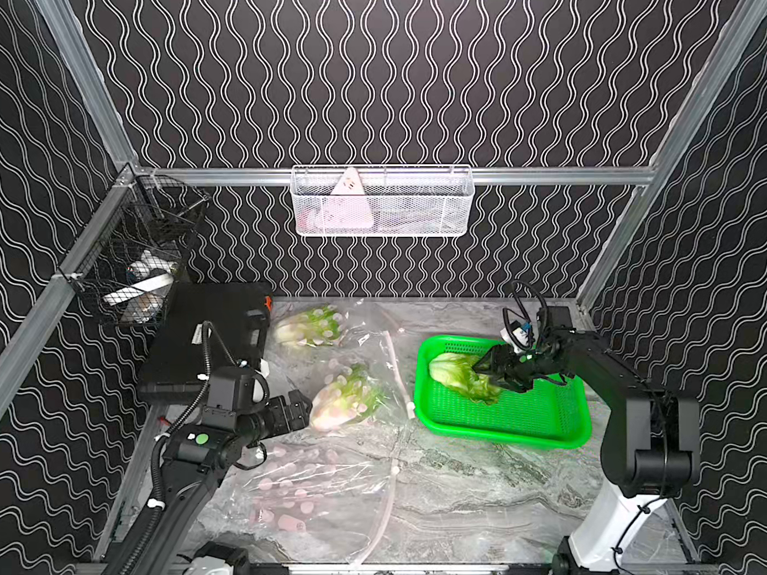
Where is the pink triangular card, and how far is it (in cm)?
(337, 213), 89.3 cm
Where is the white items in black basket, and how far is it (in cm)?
(145, 292), 73.7 cm
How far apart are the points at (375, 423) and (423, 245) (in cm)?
52.3
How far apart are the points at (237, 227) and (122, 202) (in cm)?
27.4
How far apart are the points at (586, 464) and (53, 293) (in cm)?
109.6
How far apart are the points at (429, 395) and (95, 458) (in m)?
0.736
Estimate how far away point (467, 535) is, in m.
0.825
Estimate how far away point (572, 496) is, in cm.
87.1
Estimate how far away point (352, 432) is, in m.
0.964
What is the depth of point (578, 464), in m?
0.916
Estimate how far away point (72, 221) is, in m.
0.769
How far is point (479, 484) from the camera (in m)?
0.890
